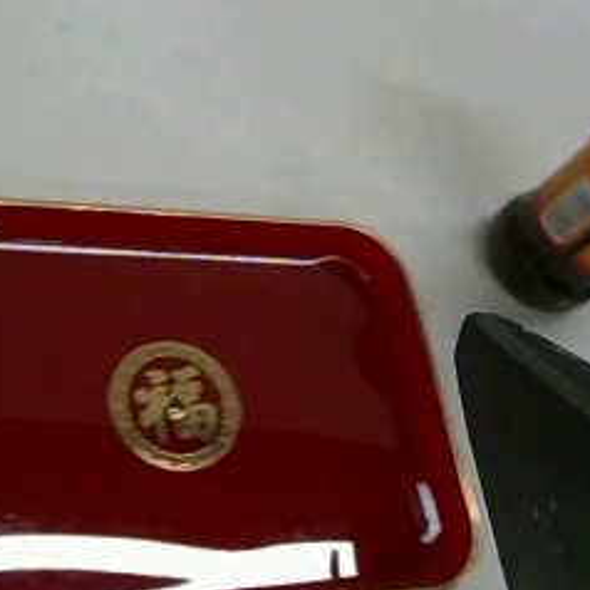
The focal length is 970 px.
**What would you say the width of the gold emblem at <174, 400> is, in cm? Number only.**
5.6

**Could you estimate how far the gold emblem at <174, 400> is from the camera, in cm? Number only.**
39.3

